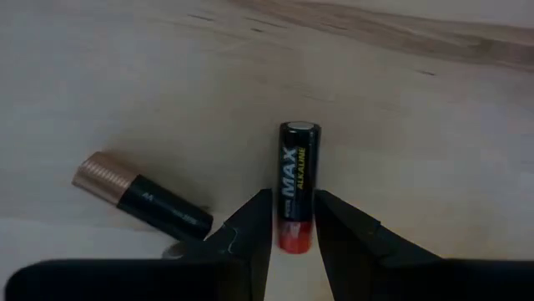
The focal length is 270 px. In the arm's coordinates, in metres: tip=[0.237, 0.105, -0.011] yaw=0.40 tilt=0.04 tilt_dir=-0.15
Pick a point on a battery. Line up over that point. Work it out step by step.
Battery: pixel (299, 132)
Spot straight below the gripper: (295, 197)
Offset right in the image: about -0.002 m
Offset up in the image: about 0.031 m
Image right, in the arm's axes = (cos(yaw), sin(yaw)) = (cos(0.40), sin(0.40)) = (0.921, 0.389)
Image up, in the arm's axes = (-sin(yaw), cos(yaw)) = (-0.389, 0.921)
Move = offset right * image right + offset up * image up = -0.002 * (0.921, 0.389) + 0.031 * (-0.389, 0.921) = (-0.014, 0.028) m
Target = tip + move = (0.237, 0.105) + (-0.014, 0.028) = (0.223, 0.133) m
Distance to move = sqrt((-0.014)^2 + 0.028^2) = 0.031 m
Lined up before the move (within 0.02 m)? 0.031 >= 0.02, so no
